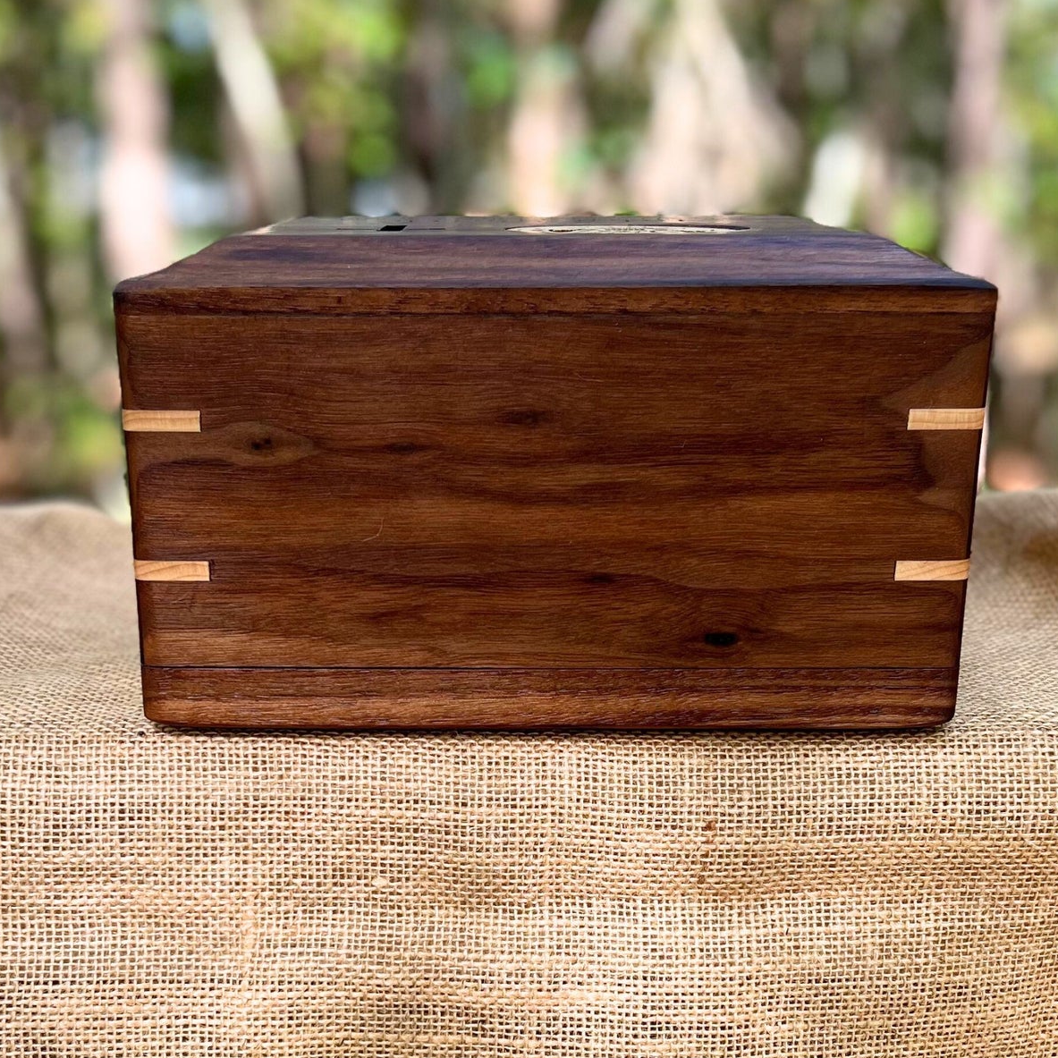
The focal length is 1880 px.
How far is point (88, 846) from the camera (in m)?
0.38
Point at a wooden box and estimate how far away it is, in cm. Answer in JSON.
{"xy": [555, 476], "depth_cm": 37.4}
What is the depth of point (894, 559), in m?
0.38
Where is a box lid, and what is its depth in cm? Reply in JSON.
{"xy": [554, 266], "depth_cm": 38.1}
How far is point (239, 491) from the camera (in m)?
0.37
